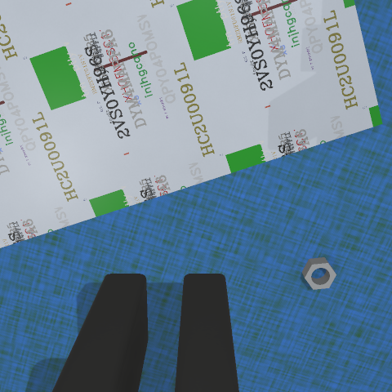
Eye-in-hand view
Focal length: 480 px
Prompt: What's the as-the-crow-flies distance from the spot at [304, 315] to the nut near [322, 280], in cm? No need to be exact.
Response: Straight line: 3 centimeters.

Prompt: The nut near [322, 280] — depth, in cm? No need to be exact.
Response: The nut near [322, 280] sits about 28 centimeters away.

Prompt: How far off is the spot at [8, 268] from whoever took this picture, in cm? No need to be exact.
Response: Maybe 29 centimeters.

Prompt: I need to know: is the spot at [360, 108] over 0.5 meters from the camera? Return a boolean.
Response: false

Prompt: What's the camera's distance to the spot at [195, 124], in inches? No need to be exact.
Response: Around 10 inches.

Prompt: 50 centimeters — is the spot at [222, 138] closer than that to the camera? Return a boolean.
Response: true

